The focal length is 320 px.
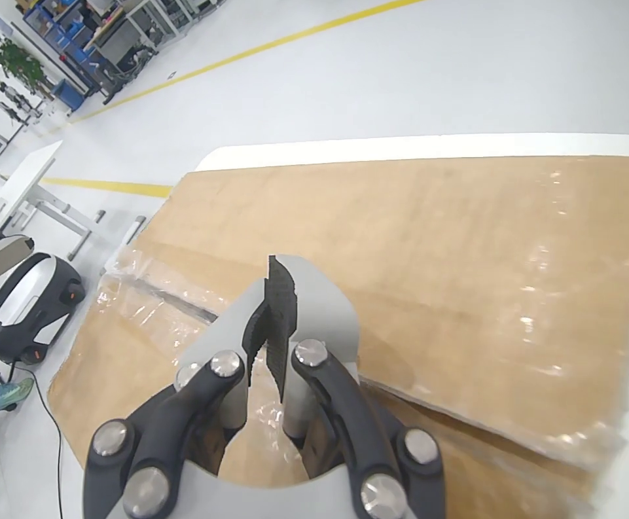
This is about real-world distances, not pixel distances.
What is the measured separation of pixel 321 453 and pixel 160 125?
3.22 m

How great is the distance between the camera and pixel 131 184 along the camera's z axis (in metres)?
2.34

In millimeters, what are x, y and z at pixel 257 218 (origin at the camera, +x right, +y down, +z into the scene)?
(-39, -26, 203)

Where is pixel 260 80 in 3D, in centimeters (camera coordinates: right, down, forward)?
(-39.9, -125.9, 224.0)

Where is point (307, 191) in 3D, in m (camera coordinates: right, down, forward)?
(-0.007, -0.041, 0.196)

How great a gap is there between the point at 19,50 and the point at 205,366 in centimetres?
658.6

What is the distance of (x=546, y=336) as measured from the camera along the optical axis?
10.4 centimetres

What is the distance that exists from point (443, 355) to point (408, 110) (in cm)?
149.8

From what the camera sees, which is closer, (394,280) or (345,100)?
(394,280)

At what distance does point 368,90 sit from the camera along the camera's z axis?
1606 mm

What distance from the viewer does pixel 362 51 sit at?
71.83 inches

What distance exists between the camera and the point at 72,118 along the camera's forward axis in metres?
4.78

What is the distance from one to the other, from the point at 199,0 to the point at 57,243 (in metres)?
3.62

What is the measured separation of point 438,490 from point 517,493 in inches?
1.71

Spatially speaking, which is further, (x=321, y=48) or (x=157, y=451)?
(x=321, y=48)

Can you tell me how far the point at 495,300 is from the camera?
11.6 centimetres

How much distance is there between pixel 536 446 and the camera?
3.48 inches

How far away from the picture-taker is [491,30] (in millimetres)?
1445

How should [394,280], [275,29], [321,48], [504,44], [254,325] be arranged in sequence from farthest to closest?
[275,29] → [321,48] → [504,44] → [394,280] → [254,325]

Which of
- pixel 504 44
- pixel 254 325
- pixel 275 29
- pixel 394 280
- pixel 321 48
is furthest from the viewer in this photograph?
pixel 275 29

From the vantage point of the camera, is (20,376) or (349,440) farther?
(20,376)

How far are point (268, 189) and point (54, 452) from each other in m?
1.83

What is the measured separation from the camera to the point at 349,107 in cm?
160.9
